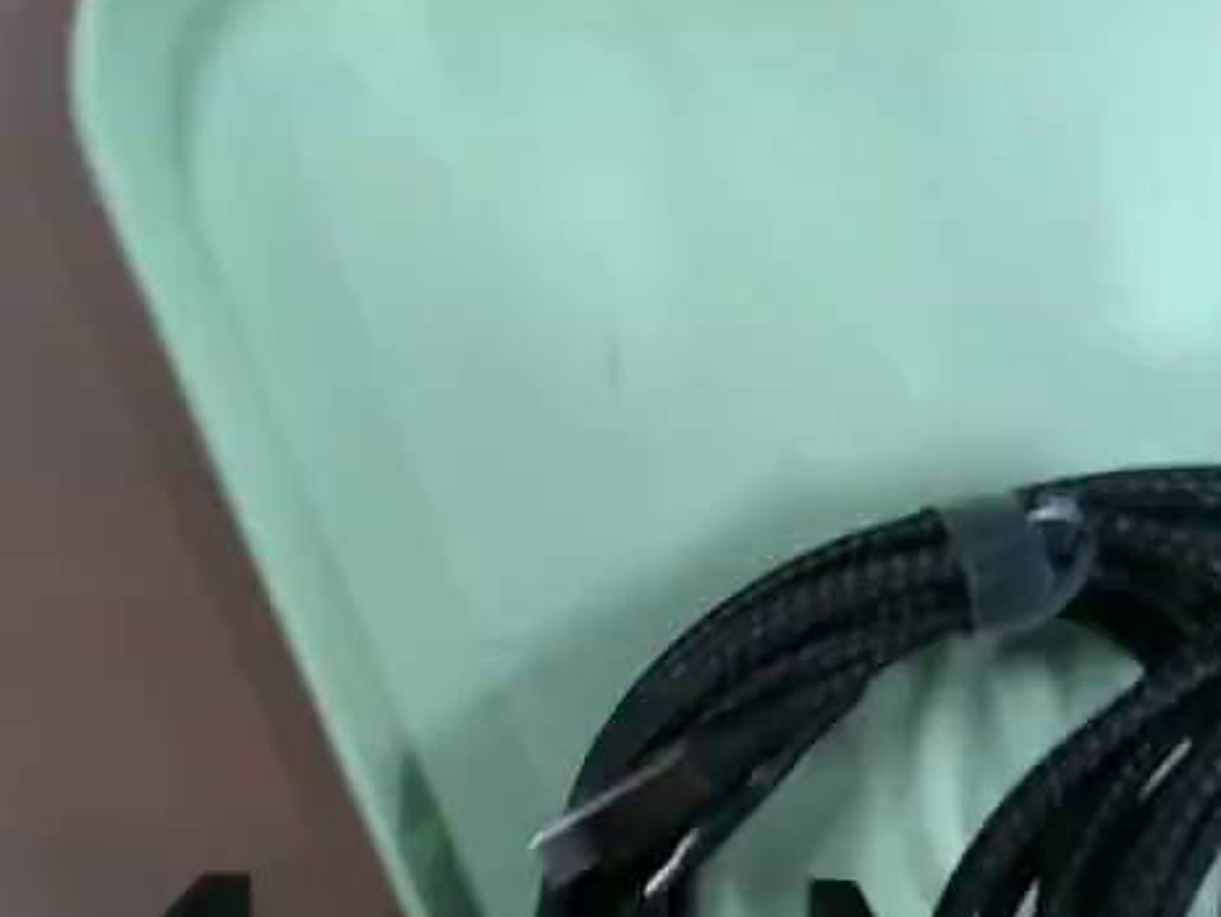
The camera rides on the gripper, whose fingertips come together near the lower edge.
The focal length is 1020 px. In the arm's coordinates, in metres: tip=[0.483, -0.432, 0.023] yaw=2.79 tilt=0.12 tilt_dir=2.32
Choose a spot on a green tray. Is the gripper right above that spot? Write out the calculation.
Green tray: at (593, 268)
Going straight down, the gripper lands at: (533, 881)
Gap right in the picture: about 0.012 m
Gap up in the picture: about 0.096 m
Picture right, in the arm's axes = (cos(yaw), sin(yaw)) = (cos(2.79), sin(2.79)) = (-0.939, 0.344)
Picture up, in the arm's axes = (-sin(yaw), cos(yaw)) = (-0.344, -0.939)
Move = gap right * picture right + gap up * picture up = 0.012 * (-0.939, 0.344) + 0.096 * (-0.344, -0.939) = (-0.044, -0.086) m
Goal = tip + move = (0.483, -0.432) + (-0.044, -0.086) = (0.439, -0.518) m
Distance to move = sqrt((-0.044)^2 + (-0.086)^2) = 0.097 m
Lined up (within 0.02 m)? 0.097 >= 0.02, so no
